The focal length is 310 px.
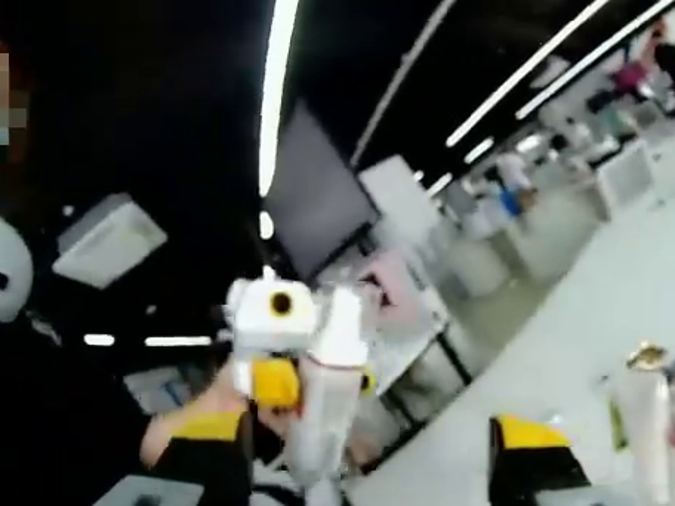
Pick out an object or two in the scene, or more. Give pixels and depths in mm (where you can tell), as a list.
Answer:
- pump bottle (326, 380): 133 mm
- white tube (641, 413)

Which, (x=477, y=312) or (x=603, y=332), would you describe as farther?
(x=477, y=312)

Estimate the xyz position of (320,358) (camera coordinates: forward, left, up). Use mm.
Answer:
(137, 8, -48)

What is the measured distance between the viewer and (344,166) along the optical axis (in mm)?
664

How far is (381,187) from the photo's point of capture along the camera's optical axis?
15.561ft

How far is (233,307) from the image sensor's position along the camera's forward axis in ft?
0.941

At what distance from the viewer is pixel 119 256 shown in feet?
7.700

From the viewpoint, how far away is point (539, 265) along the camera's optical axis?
2.505 meters

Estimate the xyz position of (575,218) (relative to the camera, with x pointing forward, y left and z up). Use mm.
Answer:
(2010, -1908, 320)

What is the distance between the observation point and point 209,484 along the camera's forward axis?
0.063 meters

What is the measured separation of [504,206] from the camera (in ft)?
9.056

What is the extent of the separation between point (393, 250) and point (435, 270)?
11.586ft

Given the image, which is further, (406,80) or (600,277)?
(406,80)

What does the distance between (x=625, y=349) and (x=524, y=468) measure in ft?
1.664

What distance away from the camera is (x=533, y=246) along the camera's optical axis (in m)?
2.477

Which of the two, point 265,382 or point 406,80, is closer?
point 265,382

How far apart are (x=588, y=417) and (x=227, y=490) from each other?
464 mm

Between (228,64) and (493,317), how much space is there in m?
3.259
